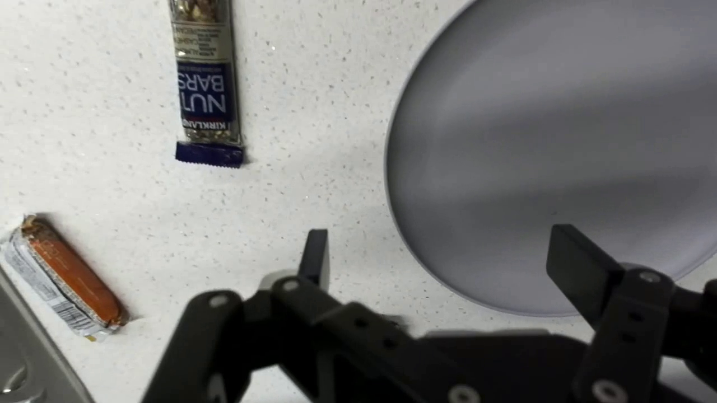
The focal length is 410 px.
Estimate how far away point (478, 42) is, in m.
0.264
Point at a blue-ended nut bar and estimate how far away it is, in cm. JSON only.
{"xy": [204, 92], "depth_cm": 27.1}
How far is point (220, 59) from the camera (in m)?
0.265
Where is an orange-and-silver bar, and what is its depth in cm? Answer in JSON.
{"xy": [78, 279], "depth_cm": 34.7}
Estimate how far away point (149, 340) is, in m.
0.390
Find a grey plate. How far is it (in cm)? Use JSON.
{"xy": [504, 140], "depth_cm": 29.0}
